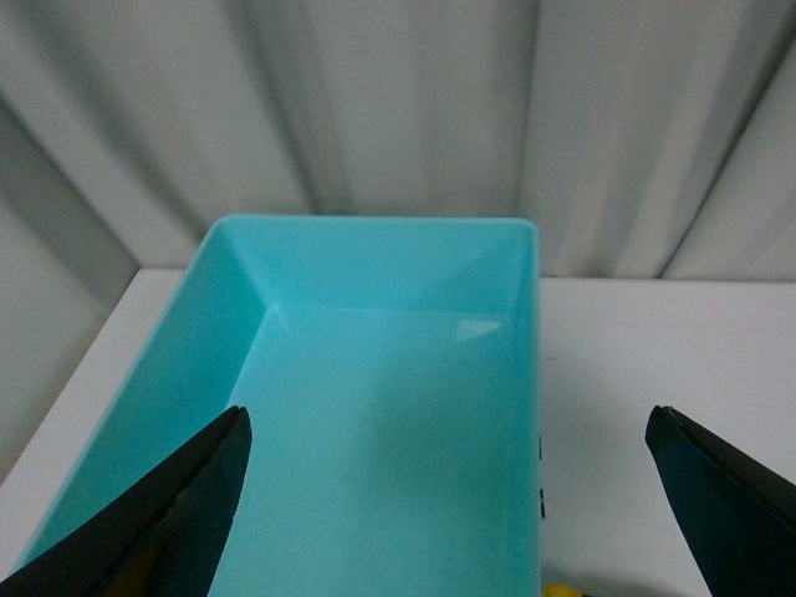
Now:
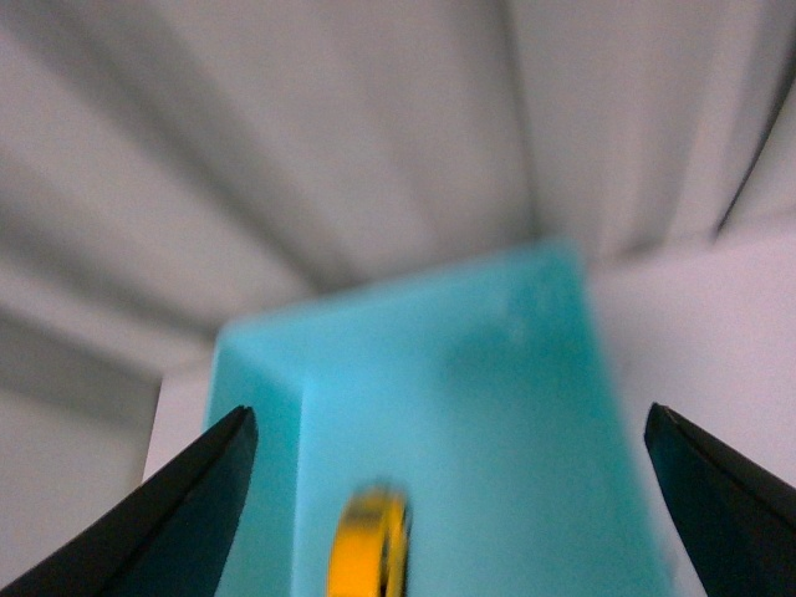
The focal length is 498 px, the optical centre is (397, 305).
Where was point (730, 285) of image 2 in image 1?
[656, 325]
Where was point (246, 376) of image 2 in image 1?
[227, 264]
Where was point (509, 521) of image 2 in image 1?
[413, 454]
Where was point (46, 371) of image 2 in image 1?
[48, 205]
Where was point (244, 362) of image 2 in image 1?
[229, 252]
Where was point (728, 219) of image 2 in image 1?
[668, 267]
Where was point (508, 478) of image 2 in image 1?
[423, 420]
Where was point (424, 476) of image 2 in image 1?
[351, 402]
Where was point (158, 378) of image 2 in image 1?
[138, 265]
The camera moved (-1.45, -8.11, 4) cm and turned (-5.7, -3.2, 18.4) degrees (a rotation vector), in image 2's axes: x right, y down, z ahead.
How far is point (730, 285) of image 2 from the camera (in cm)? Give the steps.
In image 1: (656, 325)
Lens distortion: small
Without the rotation = (656, 325) rotated by (5.7, 3.2, -18.4) degrees = (679, 185)
Parallax in y = 185 - 285 = -100 px
Pixels from centre = 185 - 305 = -120 px
Depth = (focal length * move down - pixels from centre * move ahead) / parallax = (498 * (-8.11) - (-120) * 4) / (-100) = (-4038.78 - (-480)) / (-100) = -3558.78 / (-100) = 35.6 cm
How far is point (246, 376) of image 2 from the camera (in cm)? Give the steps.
In image 1: (227, 264)
Lens distortion: small
Without the rotation = (227, 264) rotated by (5.7, 3.2, -18.4) degrees = (244, 267)
Parallax in y = 267 - 376 = -109 px
Pixels from centre = 267 - 305 = -38 px
Depth = (focal length * move down - pixels from centre * move ahead) / parallax = (498 * (-8.11) - (-38) * 4) / (-109) = (-4038.78 - (-152)) / (-109) = -3886.78 / (-109) = 35.7 cm
